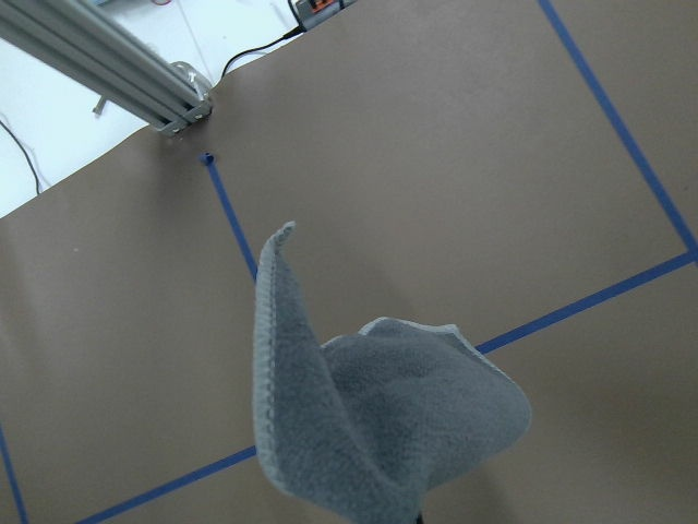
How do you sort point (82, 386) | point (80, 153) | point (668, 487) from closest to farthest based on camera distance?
point (668, 487) → point (82, 386) → point (80, 153)

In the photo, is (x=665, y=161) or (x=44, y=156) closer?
(x=665, y=161)

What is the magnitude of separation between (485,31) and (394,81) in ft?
0.348

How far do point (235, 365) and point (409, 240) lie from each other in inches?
9.28

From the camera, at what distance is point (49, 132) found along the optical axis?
0.793m

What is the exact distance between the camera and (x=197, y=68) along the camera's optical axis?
0.735 metres

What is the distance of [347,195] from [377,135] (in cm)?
7.2

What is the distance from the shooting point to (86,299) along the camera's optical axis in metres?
0.618

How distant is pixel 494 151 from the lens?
51.0 cm

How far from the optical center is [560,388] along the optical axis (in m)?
0.471

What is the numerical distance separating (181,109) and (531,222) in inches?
15.59

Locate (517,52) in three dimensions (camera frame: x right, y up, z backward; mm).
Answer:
(170, 212, -514)

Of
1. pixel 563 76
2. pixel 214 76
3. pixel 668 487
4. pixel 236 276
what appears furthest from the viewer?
pixel 214 76

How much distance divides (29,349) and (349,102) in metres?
0.499

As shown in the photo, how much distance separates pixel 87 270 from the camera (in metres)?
0.622

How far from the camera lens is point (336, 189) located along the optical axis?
549 millimetres

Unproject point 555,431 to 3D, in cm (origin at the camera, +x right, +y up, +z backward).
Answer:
(19.1, -15.9, -46.8)

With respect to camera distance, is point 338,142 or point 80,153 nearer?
point 338,142

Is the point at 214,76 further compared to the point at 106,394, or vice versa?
the point at 214,76

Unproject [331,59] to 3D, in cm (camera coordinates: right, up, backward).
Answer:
(-2.2, 22.5, -56.6)

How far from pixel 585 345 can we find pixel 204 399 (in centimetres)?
40.0

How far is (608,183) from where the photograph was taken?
479mm

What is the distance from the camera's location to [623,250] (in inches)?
18.49
